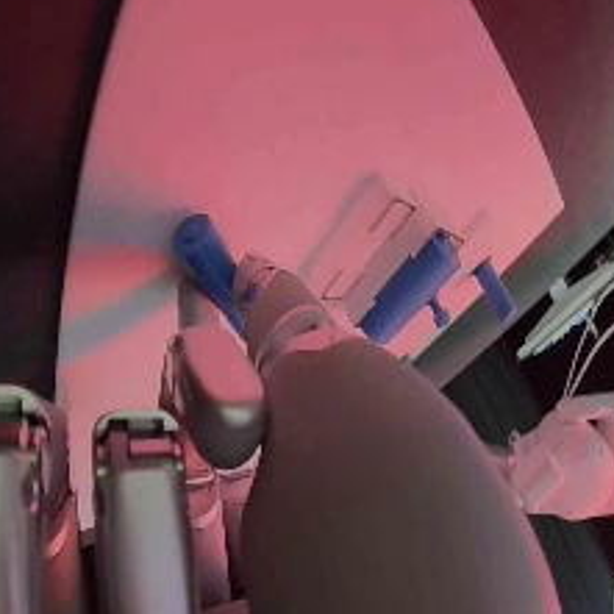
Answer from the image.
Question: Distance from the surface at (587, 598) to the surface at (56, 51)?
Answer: 263.0 cm

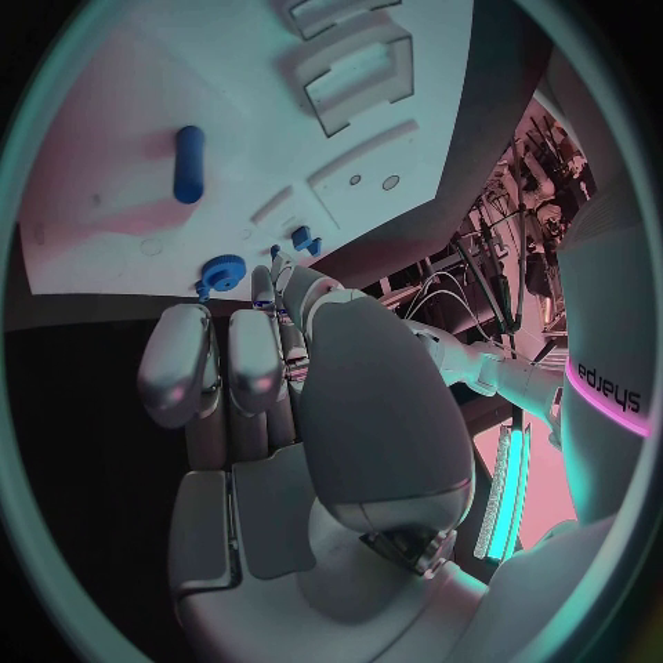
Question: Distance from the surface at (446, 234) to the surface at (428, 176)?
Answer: 33.2 cm

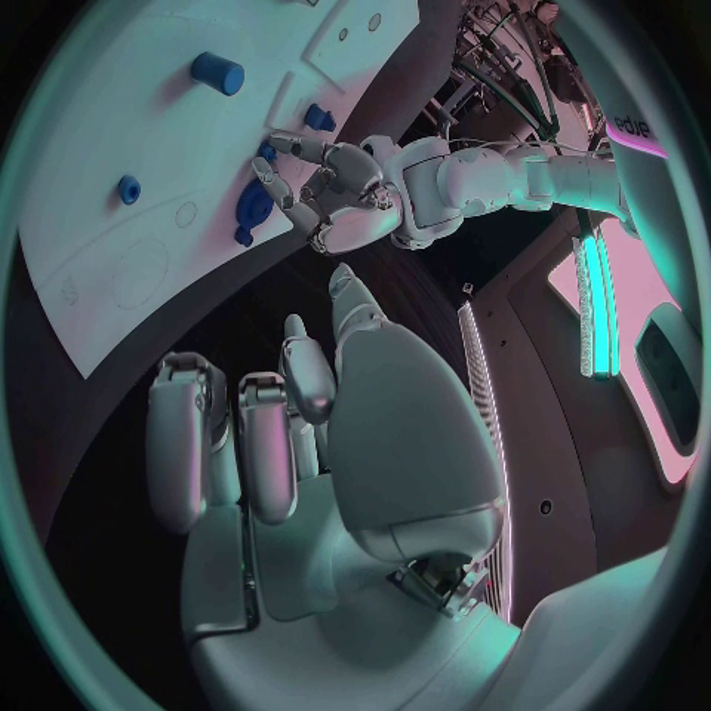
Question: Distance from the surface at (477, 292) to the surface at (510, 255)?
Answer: 70.7 cm

